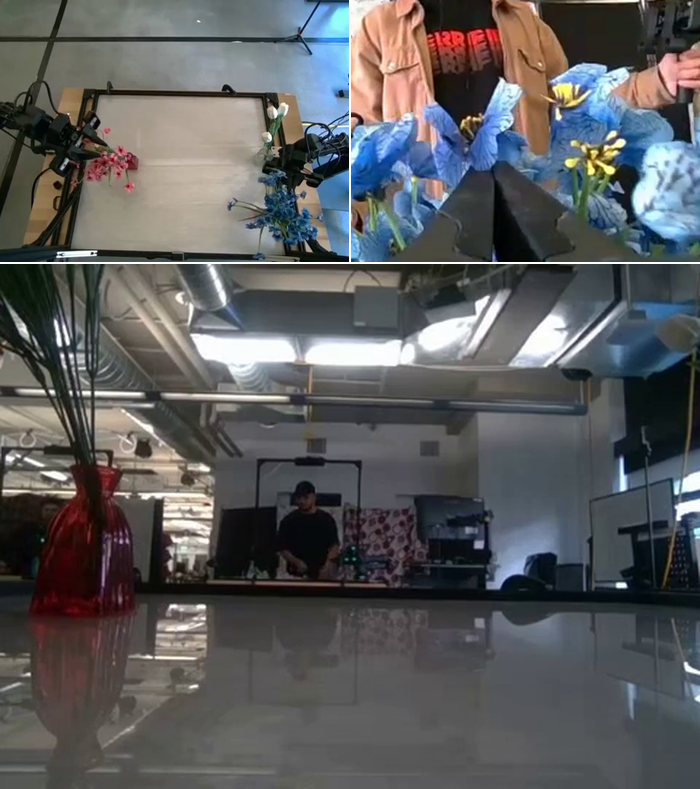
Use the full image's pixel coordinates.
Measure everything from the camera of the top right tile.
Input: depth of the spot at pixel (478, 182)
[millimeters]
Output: 89mm.
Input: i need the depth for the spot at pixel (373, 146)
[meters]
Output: 0.129m.
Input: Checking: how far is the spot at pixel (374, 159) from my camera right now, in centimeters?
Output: 13.0cm.
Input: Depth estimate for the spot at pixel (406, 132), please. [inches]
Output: 5.2in.
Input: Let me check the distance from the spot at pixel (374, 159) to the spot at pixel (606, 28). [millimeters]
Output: 2813mm.
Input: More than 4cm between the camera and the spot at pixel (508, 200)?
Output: Yes.
